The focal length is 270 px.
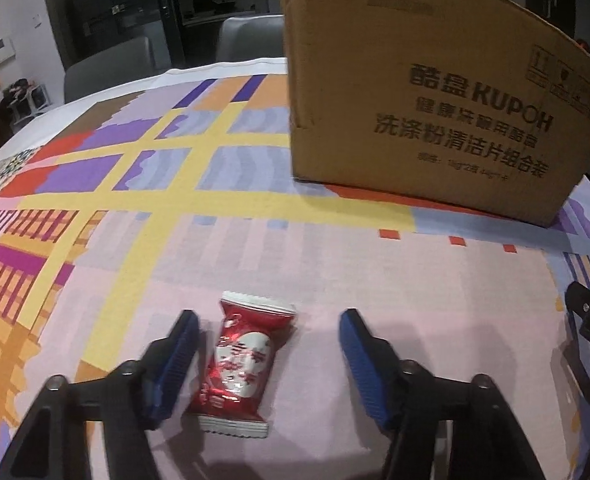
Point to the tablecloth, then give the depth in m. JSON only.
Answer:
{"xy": [228, 245], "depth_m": 0.158}

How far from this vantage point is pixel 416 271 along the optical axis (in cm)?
14.4

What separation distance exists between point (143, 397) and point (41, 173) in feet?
1.274

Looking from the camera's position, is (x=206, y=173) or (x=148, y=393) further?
(x=206, y=173)

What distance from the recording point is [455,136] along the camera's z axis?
136 millimetres

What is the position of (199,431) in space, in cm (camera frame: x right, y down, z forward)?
(-3.9, 8.2, 9.1)

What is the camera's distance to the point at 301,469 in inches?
3.23

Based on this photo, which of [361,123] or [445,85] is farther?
[361,123]

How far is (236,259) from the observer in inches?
5.96

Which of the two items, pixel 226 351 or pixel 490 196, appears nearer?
pixel 226 351

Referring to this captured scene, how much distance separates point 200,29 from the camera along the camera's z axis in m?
2.373

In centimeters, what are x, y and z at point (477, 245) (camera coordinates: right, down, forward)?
(12.5, 0.3, 15.5)

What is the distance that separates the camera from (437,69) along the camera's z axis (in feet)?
0.355

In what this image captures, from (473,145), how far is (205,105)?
0.313m

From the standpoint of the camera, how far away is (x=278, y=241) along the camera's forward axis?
159 millimetres

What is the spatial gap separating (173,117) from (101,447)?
13.49 inches

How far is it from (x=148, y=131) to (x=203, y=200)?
0.173m

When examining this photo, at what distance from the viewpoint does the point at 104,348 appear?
11.2 cm
